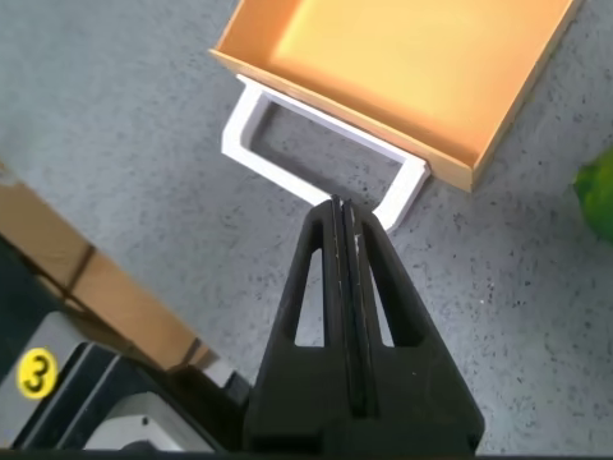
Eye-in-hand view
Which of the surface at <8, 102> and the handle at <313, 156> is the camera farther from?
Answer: Ranking the surface at <8, 102> and the handle at <313, 156> by depth, the farther comes out as the surface at <8, 102>.
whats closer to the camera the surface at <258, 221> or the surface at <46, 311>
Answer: From the camera's viewpoint, the closer of the surface at <258, 221> and the surface at <46, 311> is the surface at <258, 221>.
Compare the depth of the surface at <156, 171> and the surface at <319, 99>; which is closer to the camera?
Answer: Comparing the surface at <156, 171> with the surface at <319, 99>, the nearer to the camera is the surface at <319, 99>.
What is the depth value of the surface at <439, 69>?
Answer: The camera's distance to the surface at <439, 69> comes out to 294 millimetres.
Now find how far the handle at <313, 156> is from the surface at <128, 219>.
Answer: distance from the surface at <128, 219> to the handle at <313, 156> is roughly 180 millimetres
